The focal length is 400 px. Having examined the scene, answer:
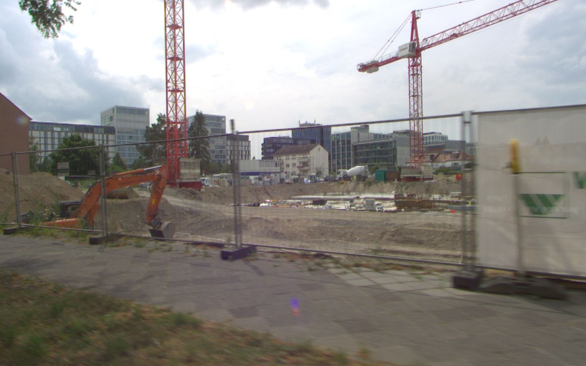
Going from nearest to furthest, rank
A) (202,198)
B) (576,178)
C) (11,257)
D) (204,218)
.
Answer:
(576,178) < (11,257) < (204,218) < (202,198)

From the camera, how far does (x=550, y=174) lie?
4533 millimetres

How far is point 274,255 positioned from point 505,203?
62.1 feet

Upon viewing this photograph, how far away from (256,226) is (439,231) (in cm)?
1321

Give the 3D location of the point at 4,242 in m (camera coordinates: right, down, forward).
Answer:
(-6.12, 1.21, 8.04)

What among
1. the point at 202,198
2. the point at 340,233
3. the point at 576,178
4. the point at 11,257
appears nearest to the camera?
the point at 576,178

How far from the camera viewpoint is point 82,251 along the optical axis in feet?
23.1

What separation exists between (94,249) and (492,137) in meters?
6.72

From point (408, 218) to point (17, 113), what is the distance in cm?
4892

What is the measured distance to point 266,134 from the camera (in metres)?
6.21

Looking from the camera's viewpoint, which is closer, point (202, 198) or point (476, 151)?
point (476, 151)

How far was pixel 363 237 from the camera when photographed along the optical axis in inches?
1082

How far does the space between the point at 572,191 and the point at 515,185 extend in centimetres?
52

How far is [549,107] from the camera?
447 centimetres

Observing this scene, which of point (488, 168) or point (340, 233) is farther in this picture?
point (340, 233)

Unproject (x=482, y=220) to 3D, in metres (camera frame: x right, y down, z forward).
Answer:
(2.25, 0.43, 4.88)

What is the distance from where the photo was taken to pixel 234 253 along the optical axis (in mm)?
23429

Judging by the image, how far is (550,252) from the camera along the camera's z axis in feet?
15.0

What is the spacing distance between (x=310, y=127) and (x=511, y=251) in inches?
116

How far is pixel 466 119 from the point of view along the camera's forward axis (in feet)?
15.9

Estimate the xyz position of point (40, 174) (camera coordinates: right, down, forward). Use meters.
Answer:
(-21.57, -0.67, 32.53)

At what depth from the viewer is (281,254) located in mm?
23213

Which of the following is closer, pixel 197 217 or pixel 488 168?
pixel 488 168
